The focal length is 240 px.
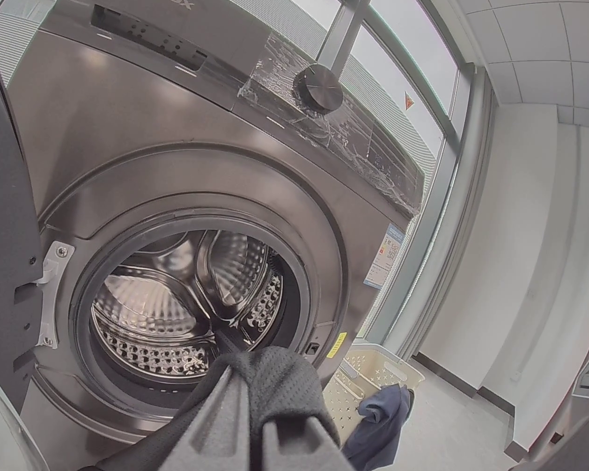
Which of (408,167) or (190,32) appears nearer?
(190,32)

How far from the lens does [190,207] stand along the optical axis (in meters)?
0.232

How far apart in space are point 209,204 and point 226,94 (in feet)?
0.375

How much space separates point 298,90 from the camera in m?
0.247

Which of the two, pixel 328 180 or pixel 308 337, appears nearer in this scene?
pixel 328 180

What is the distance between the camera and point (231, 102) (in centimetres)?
21.7

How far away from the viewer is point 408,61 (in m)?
1.416

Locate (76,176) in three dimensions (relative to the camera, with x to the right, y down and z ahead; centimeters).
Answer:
(-19.3, -5.5, 16.1)

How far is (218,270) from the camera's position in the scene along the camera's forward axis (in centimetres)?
58.4

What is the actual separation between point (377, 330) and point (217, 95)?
217.4 cm

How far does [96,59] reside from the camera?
13.9cm

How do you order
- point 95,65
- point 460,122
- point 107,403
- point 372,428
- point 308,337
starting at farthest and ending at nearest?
point 460,122 → point 372,428 → point 308,337 → point 107,403 → point 95,65

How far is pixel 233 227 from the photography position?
0.847 feet

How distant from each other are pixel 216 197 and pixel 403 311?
2.123m

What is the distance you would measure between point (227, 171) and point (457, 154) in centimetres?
238.8

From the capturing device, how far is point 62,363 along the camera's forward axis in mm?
183

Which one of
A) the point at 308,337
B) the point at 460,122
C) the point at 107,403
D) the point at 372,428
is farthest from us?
the point at 460,122

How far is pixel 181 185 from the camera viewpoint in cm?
22.3

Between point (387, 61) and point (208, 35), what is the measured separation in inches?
65.83

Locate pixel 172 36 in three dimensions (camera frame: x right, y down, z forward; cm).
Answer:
(-10.2, -18.3, 16.3)

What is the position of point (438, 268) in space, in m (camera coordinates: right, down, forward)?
(1.198, 0.264, 1.892)

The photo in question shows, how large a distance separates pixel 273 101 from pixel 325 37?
1.302 meters
